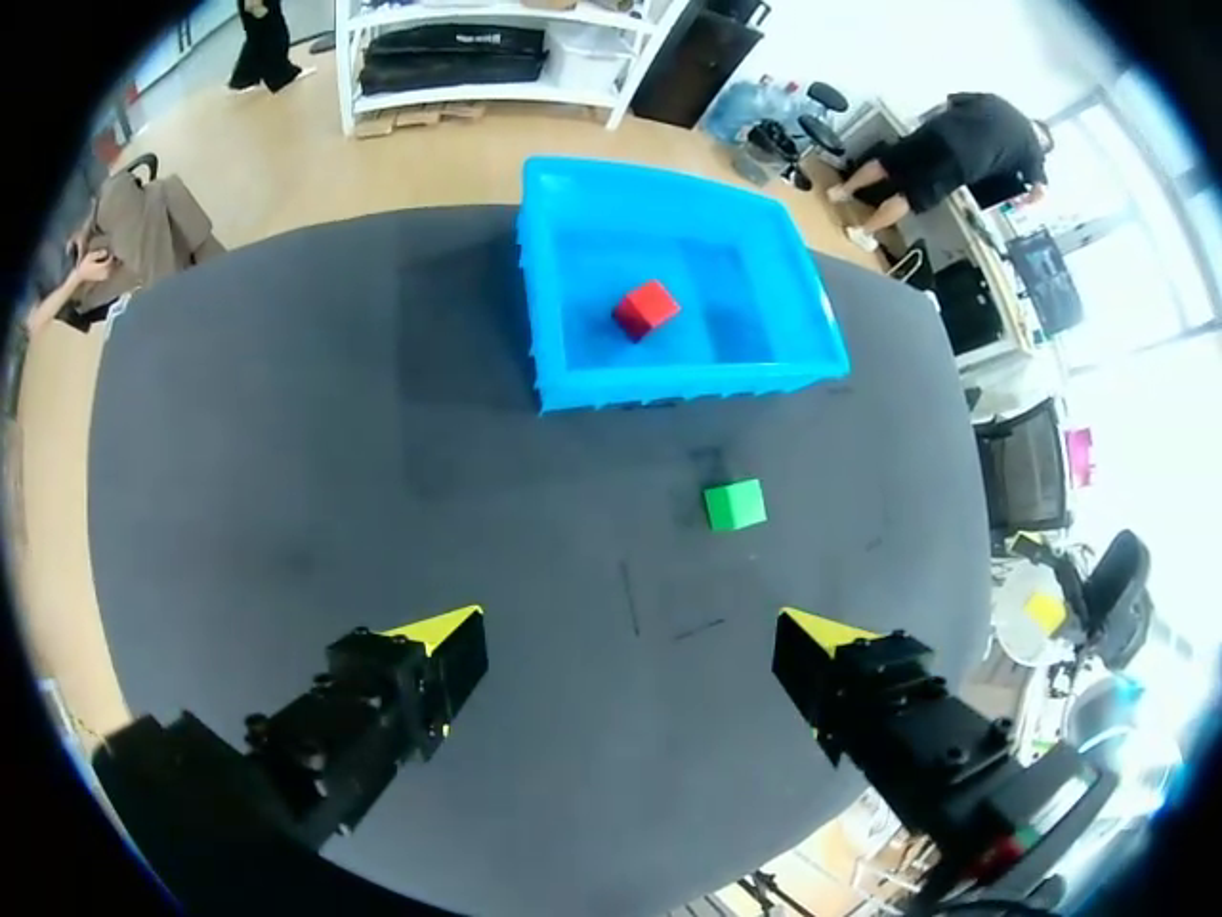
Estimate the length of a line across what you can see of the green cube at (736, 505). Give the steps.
True size ≈ 3.8 cm
Endpoints: (709, 512), (763, 500)
Apparent size = sqrt((763 - 709)^2 + (512 - 500)^2) = 55 px
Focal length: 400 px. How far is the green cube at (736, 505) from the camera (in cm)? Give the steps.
Distance from the camera = focal length * true size / apparent size = 400 * 3.8 / 55 = 27.6 cm
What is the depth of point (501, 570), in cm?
22.5
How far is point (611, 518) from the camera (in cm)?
25.5
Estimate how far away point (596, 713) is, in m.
0.229
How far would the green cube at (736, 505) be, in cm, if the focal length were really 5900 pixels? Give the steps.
Distance from the camera = focal length * true size / apparent size = 5900 * 3.8 / 55 = 407.6 cm
